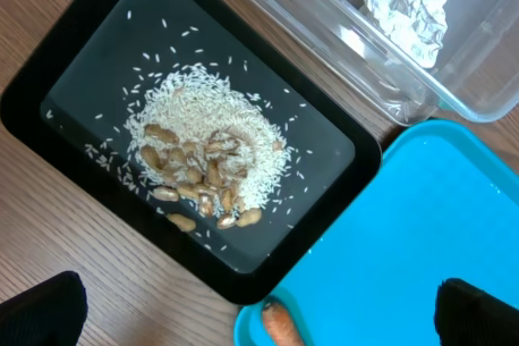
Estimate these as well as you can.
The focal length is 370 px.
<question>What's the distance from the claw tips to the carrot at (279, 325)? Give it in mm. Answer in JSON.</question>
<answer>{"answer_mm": 284}</answer>
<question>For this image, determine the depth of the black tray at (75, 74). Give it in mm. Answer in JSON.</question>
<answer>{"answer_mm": 319}</answer>
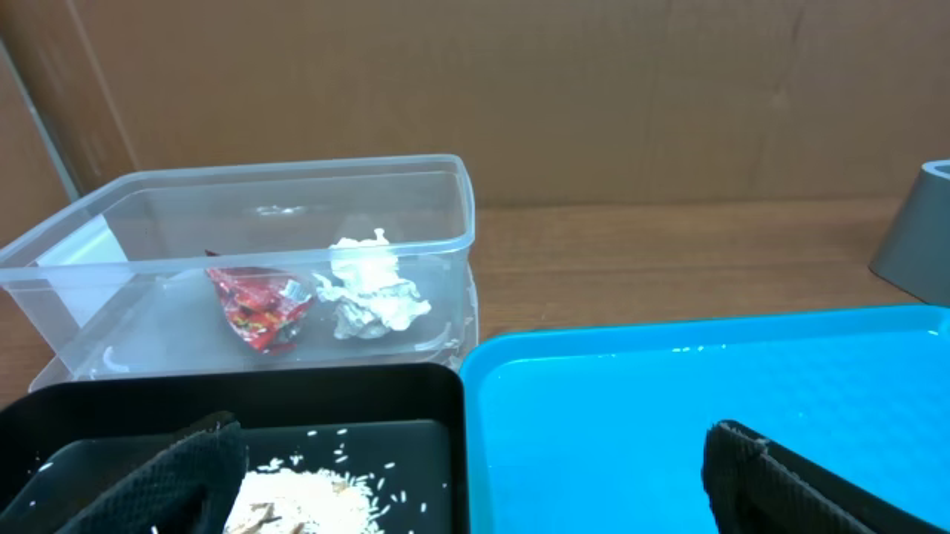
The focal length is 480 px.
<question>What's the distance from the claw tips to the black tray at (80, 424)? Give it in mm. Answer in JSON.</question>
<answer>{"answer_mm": 331}</answer>
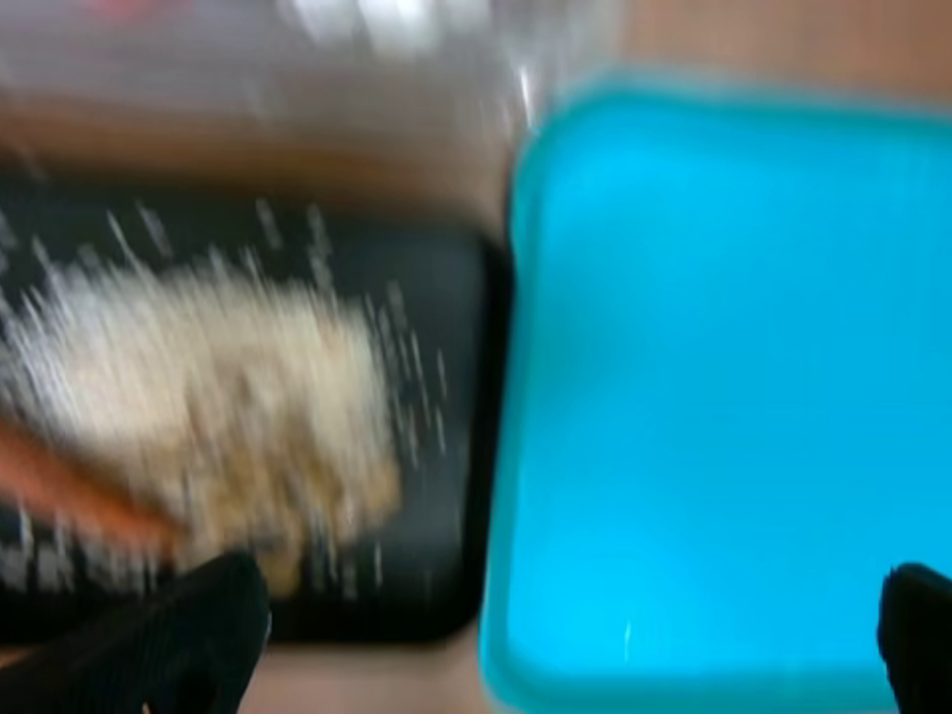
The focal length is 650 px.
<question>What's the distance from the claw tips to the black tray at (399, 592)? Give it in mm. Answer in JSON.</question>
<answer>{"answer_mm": 236}</answer>
